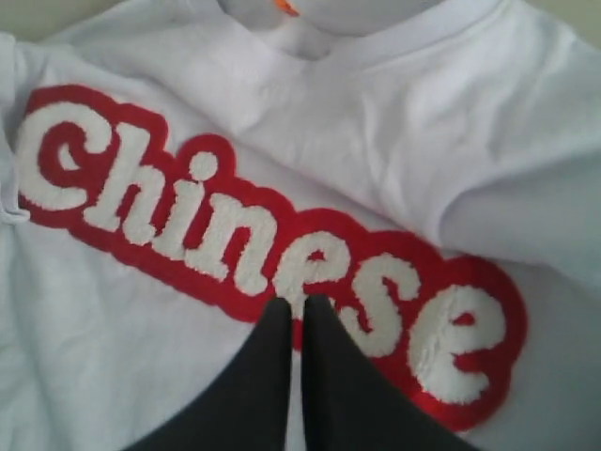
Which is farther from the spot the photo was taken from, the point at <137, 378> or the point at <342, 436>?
The point at <137, 378>

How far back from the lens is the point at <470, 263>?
Roughly 20.1 centimetres

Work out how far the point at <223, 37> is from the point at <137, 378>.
Roughly 17.9 centimetres

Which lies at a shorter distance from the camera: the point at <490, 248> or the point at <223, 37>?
The point at <490, 248>

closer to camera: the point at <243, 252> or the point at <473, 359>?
The point at <473, 359>

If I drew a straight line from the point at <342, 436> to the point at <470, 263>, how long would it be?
Roughly 15.5 centimetres

